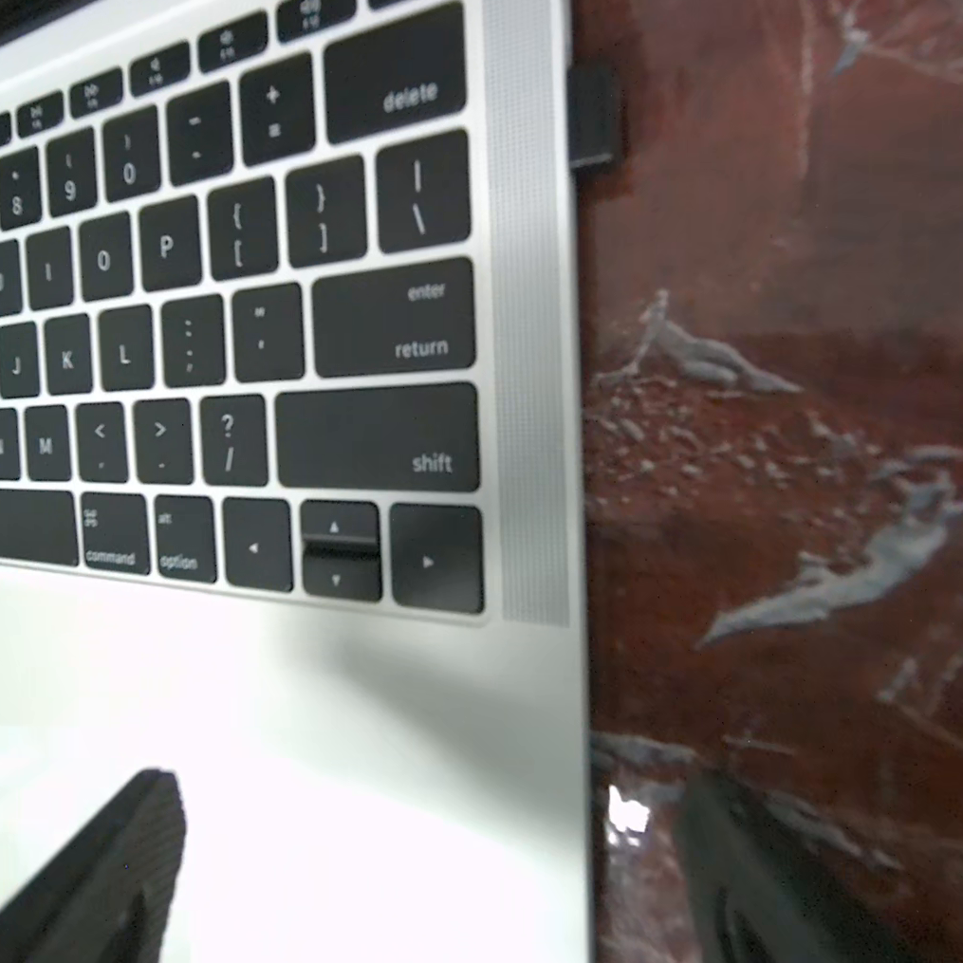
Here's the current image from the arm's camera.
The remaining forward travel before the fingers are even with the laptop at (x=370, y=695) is 2.0cm.
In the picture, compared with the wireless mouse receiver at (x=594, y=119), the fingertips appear lower.
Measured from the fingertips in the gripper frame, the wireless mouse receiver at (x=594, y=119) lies 2.3cm to the right, 8.5cm up and 4.1cm forward.
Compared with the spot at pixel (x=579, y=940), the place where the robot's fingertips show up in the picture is higher.
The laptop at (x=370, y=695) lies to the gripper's left.
